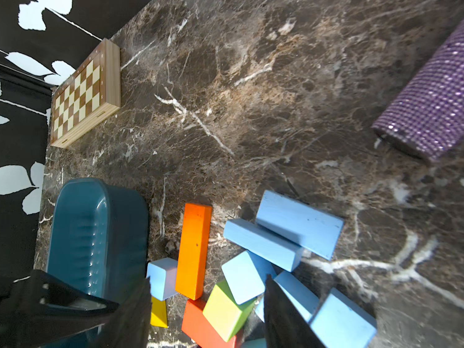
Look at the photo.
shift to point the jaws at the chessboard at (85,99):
0.23 m left / 0.02 m up.
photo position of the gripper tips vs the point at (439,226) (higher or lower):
Lower.
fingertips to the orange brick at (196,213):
0.13 m.
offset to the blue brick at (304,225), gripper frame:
0.08 m right / 0.02 m down / 0.06 m forward.
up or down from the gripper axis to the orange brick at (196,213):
Down.
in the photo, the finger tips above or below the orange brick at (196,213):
Below.
